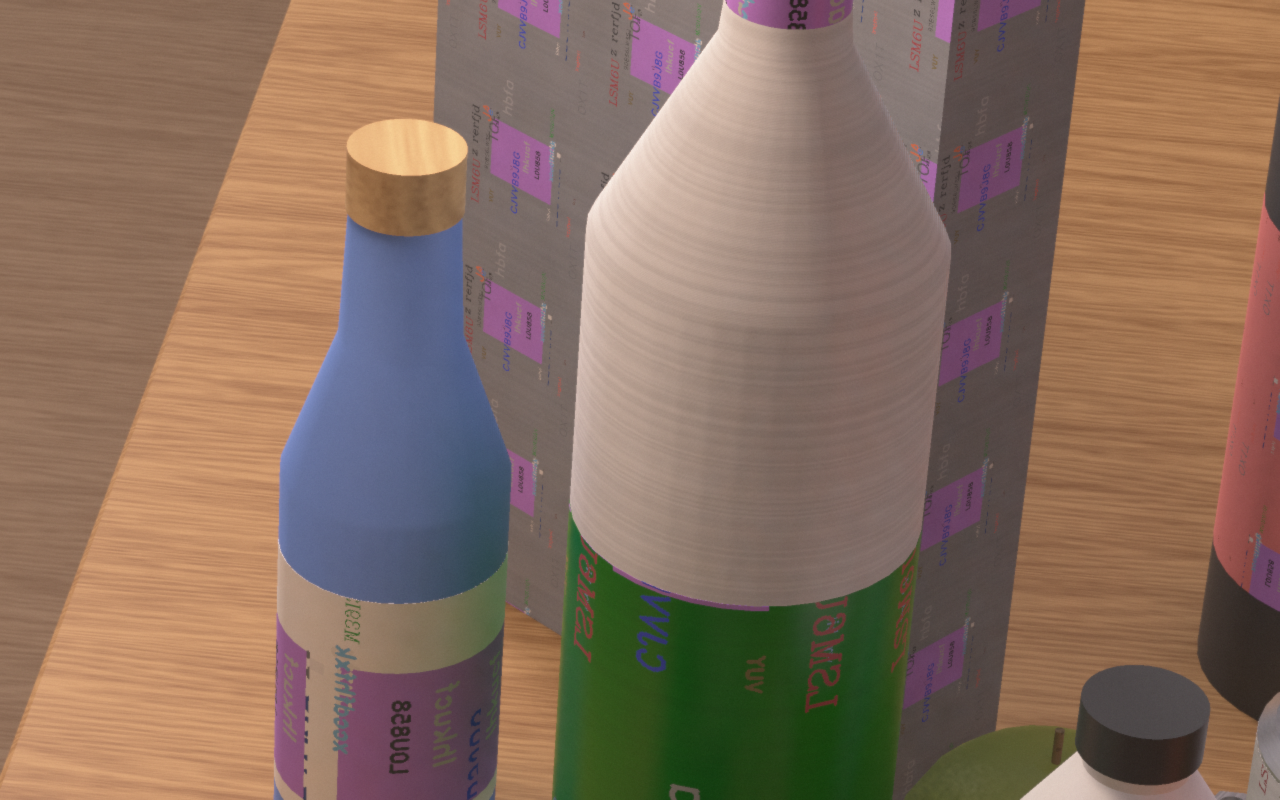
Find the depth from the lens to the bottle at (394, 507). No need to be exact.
It's about 1097 mm away.
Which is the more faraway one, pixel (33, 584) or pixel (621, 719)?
Farther: pixel (33, 584)
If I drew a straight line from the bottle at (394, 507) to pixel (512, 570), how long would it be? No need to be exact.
About 217 mm, straight-line.
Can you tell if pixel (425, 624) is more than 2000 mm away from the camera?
No.
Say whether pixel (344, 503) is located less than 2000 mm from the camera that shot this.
Yes.
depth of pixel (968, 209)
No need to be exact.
That's 1142 mm.
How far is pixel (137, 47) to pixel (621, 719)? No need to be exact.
2279 mm
